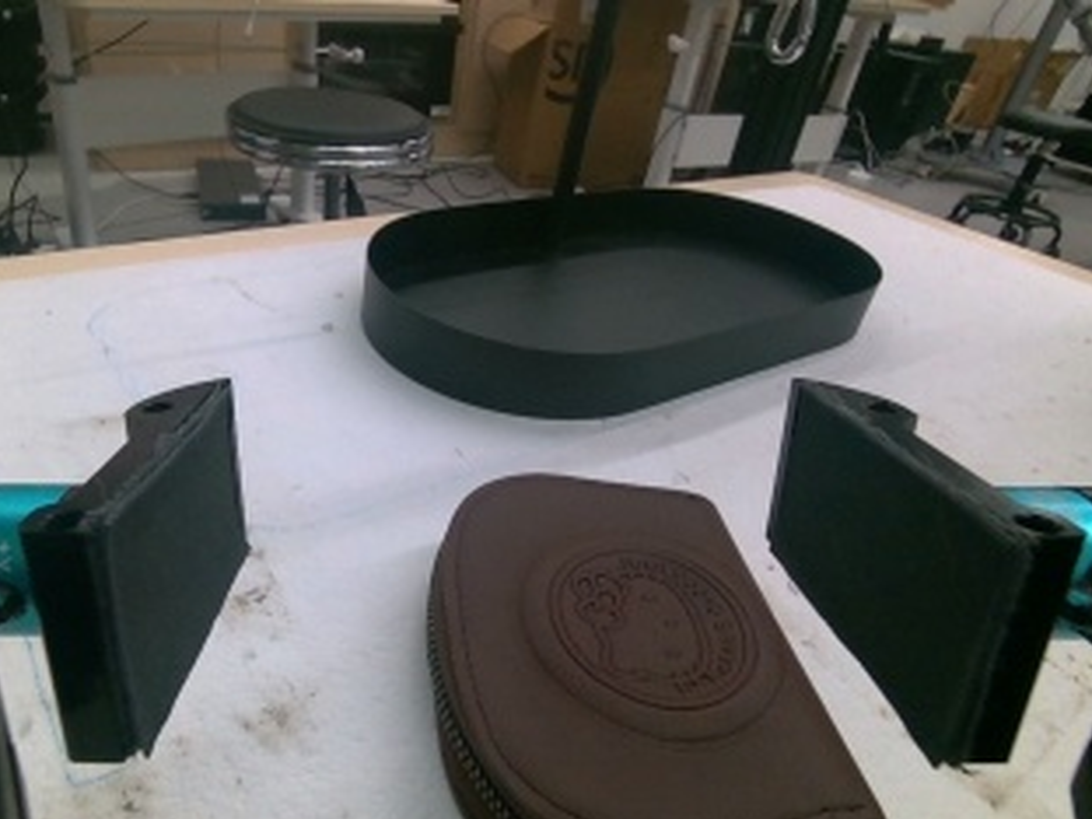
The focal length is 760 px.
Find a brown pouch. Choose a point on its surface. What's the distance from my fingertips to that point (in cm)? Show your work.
Where the fingertips would meet: pixel (506, 470), depth ≈ 11.4 cm
Brown pouch: pixel (635, 722), depth ≈ 15.5 cm
Forward = object depth − fingertip depth = 15.5 − 11.4 = 4.1 cm
Right of the fingertips ≈ 3.0 cm
Down from the fingertips ≈ 5.5 cm
Straight-line distance = √(forward² + right² + down²) = √(4.1² + 3.0² + 5.5²) = 7.5 cm
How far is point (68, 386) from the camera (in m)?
0.28
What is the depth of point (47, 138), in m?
2.28
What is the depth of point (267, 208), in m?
2.13
